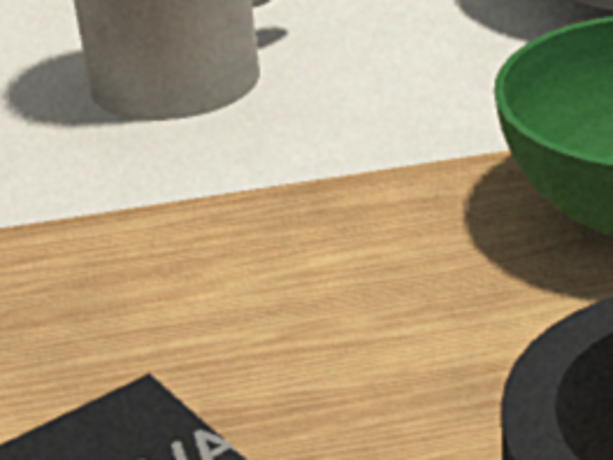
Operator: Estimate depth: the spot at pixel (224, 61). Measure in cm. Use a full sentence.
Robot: Along the camera's viewing axis, the spot at pixel (224, 61) is 61.3 cm out.
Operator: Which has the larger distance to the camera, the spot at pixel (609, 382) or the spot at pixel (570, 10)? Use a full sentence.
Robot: Of the spot at pixel (609, 382) and the spot at pixel (570, 10), the more remote from the camera is the spot at pixel (570, 10).
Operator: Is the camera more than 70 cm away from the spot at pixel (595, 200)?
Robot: No
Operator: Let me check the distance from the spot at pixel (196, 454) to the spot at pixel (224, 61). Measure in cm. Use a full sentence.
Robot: Between the spot at pixel (196, 454) and the spot at pixel (224, 61), the distance is 30.1 cm.
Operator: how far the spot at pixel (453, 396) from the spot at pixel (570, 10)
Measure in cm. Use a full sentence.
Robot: Measured point to point, the spot at pixel (453, 396) and the spot at pixel (570, 10) are 26.9 cm apart.
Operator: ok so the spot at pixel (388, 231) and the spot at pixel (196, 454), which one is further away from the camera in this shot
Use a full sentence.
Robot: Of the spot at pixel (388, 231) and the spot at pixel (196, 454), the more remote from the camera is the spot at pixel (388, 231).
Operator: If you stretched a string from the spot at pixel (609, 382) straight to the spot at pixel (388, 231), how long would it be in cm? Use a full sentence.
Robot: In the real scene, the spot at pixel (609, 382) and the spot at pixel (388, 231) are separated by 14.6 cm, point to point.
